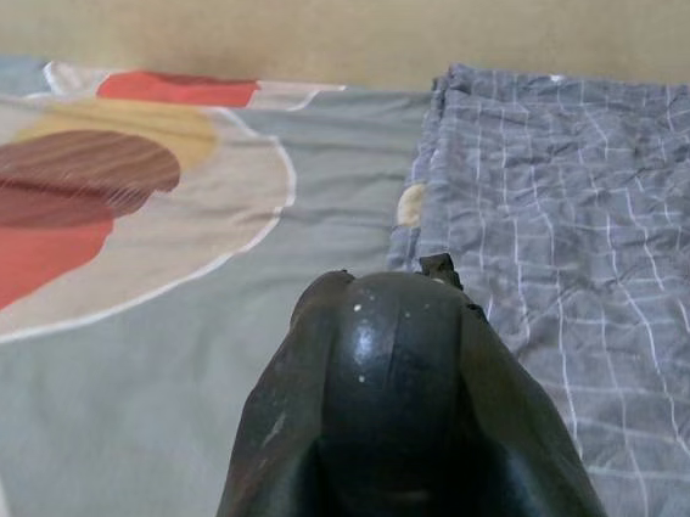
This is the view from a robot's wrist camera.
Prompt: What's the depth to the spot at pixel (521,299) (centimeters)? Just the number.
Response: 44.6

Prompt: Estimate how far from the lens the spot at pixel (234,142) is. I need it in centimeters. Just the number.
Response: 73.0

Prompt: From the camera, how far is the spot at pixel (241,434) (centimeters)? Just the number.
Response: 7.0

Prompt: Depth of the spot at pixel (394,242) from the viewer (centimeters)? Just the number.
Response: 52.9

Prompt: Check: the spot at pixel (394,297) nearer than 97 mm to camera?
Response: yes

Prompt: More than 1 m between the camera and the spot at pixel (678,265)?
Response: no

